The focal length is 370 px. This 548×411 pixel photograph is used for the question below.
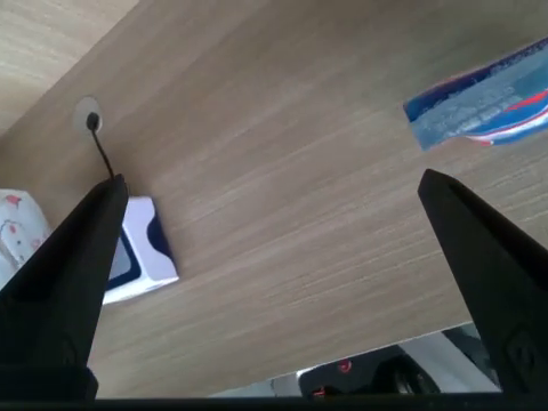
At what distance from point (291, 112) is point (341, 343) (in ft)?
0.75

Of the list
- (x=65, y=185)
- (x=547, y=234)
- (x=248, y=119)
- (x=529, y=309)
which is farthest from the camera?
(x=65, y=185)

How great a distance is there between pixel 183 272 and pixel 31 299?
36.0 cm

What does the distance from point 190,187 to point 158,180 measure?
49 mm

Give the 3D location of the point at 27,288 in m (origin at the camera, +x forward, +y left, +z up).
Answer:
(0.075, 0.052, -0.018)

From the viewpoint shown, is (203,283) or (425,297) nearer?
(425,297)

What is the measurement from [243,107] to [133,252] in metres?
0.20

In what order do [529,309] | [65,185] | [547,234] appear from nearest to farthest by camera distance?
[529,309] → [547,234] → [65,185]

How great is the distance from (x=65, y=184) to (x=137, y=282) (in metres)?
0.22

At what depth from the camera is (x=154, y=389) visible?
437 mm

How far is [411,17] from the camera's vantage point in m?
0.34

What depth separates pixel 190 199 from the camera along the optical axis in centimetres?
42.4

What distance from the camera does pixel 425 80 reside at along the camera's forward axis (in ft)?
1.09

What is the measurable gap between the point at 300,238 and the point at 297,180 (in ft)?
0.19

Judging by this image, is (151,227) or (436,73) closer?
(436,73)

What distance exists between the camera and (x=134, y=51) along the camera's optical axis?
1.516ft

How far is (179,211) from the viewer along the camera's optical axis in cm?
42.9

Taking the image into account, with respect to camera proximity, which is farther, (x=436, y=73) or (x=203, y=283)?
(x=203, y=283)

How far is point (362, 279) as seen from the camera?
348mm

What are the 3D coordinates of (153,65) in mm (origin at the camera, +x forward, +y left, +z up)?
(450, 150, 174)

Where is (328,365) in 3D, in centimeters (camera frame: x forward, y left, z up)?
(35.8, -5.1, -15.2)

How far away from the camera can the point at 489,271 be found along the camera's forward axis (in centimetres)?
9.4

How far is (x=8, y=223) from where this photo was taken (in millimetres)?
475
